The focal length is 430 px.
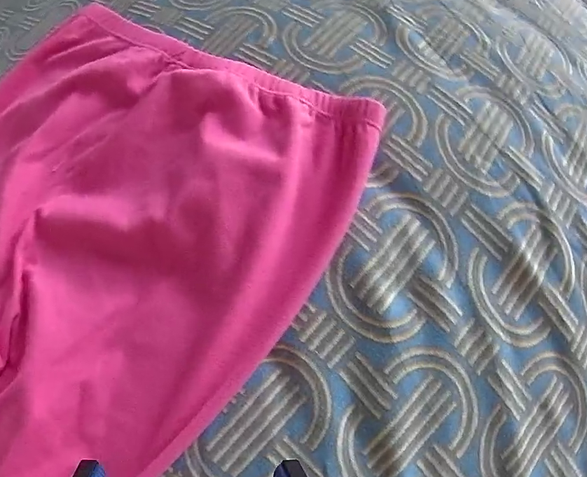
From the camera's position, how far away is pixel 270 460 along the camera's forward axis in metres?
0.207

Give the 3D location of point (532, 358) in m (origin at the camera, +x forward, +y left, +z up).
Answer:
(0.229, -0.149, -0.060)

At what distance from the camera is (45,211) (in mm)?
251

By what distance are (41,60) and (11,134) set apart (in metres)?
0.086

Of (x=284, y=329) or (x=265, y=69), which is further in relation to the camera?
(x=265, y=69)

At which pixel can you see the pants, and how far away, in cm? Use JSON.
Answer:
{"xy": [118, 231], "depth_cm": 24.6}

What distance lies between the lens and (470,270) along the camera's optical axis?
0.251 meters

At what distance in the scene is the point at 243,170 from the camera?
0.255 metres

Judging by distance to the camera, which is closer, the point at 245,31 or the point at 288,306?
the point at 288,306

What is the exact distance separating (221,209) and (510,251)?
0.182 meters

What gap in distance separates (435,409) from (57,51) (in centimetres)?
40.2

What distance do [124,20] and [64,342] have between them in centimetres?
29.0

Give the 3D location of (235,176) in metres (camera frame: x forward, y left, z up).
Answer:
(0.254, 0.033, 0.037)

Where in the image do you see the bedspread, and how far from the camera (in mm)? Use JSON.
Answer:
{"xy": [503, 356], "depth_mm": 230}

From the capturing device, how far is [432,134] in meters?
0.292

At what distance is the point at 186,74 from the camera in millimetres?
282

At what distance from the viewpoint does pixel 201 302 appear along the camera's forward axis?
0.762 feet

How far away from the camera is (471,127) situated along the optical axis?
0.296 meters
